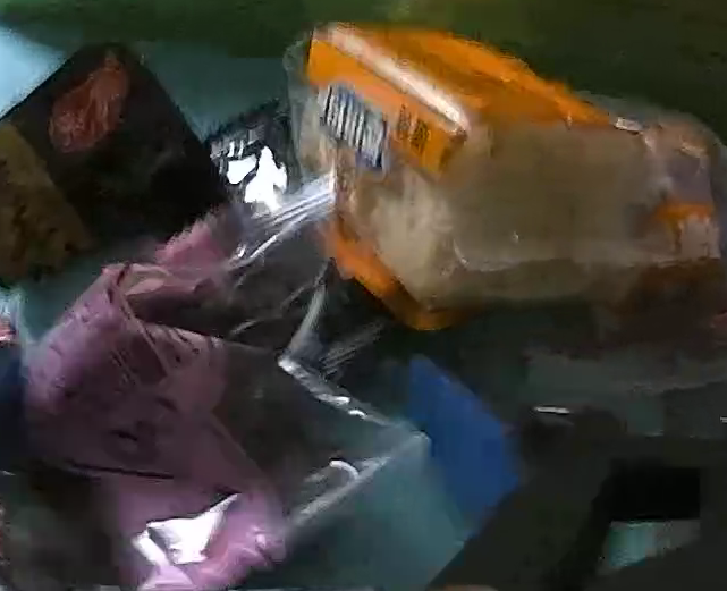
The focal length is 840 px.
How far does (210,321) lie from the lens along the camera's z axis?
0.433 feet

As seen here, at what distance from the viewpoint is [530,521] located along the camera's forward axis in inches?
2.96

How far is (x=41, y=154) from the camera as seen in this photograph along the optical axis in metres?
0.166

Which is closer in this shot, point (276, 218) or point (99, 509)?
point (99, 509)

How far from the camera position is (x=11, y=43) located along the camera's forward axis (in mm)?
251

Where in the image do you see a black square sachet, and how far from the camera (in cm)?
(76, 175), 17.2 cm

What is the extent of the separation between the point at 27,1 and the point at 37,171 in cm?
12.0

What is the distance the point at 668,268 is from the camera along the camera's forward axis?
14.8 centimetres

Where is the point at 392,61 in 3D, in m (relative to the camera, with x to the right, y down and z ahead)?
(0.006, -0.044, 0.158)

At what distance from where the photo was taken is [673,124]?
17.7 cm

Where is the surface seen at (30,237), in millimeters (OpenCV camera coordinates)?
(-72, -12, 173)

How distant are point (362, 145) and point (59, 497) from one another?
0.085 m

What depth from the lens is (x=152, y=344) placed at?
0.125m

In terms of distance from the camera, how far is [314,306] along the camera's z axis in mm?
139

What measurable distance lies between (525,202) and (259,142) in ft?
0.256

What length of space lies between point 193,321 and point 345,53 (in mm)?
71

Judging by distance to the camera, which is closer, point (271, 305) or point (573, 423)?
point (573, 423)

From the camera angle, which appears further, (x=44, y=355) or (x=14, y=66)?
(x=14, y=66)

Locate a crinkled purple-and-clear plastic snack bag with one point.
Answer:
(175, 414)
